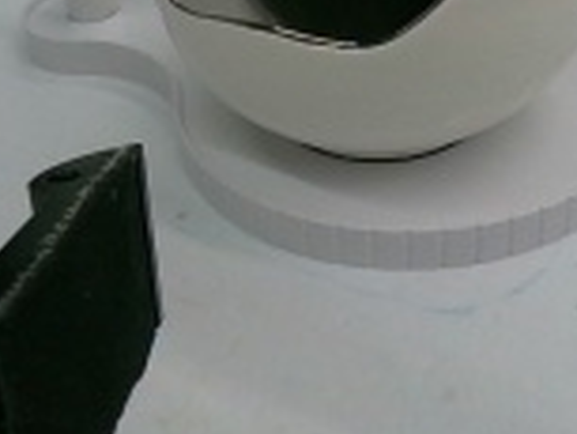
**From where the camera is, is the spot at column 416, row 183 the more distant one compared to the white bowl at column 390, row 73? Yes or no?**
yes

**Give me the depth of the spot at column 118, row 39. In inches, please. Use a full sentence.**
Measured from the camera, the spot at column 118, row 39 is 13.1 inches away.

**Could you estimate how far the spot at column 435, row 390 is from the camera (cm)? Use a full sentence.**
Looking through the camera, the spot at column 435, row 390 is about 20.6 centimetres away.

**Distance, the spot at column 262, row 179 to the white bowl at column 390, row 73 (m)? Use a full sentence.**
The segment joining the spot at column 262, row 179 and the white bowl at column 390, row 73 has a length of 0.067 metres.

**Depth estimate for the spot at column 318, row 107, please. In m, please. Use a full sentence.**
In this image, the depth of the spot at column 318, row 107 is roughly 0.218 metres.

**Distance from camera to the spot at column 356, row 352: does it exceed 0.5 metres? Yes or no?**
no

